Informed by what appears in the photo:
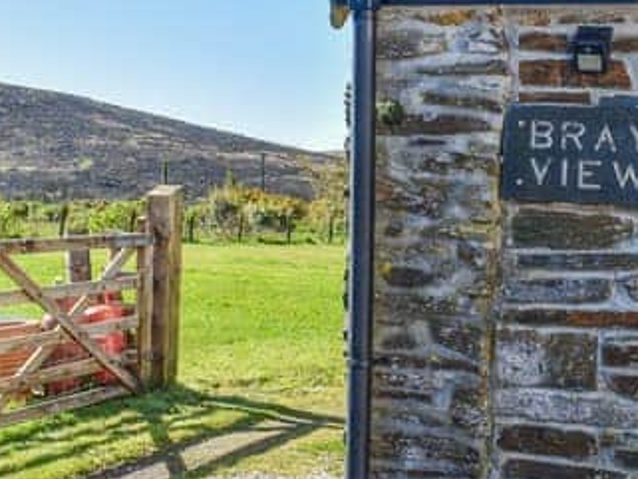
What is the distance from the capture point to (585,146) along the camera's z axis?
380 cm

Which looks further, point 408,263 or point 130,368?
point 130,368

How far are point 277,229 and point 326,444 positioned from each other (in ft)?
55.8

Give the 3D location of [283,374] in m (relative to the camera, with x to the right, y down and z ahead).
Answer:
(-0.35, 1.32, 10.75)

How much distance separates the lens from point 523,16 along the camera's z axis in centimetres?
385

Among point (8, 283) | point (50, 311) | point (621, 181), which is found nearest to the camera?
point (621, 181)

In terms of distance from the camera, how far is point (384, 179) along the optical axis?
4.07 m

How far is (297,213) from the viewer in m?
25.9

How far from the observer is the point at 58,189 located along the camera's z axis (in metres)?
25.5

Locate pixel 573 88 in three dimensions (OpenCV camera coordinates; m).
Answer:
(0.90, -0.54, 3.80)

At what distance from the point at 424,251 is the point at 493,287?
29 cm

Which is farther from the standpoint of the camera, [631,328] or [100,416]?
[100,416]

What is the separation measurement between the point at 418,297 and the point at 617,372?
76 cm

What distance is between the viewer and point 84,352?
31.0 feet

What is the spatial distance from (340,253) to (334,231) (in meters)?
3.76

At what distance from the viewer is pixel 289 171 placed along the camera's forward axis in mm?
31290

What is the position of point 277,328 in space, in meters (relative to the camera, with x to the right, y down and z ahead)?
(-0.49, 1.06, 13.09)

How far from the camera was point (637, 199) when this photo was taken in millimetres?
3753

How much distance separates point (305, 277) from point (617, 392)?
13565 millimetres

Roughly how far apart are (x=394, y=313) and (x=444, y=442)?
508 mm

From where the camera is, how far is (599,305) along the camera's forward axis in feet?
12.6

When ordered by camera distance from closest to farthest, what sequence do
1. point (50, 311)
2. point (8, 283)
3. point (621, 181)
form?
point (621, 181) → point (50, 311) → point (8, 283)
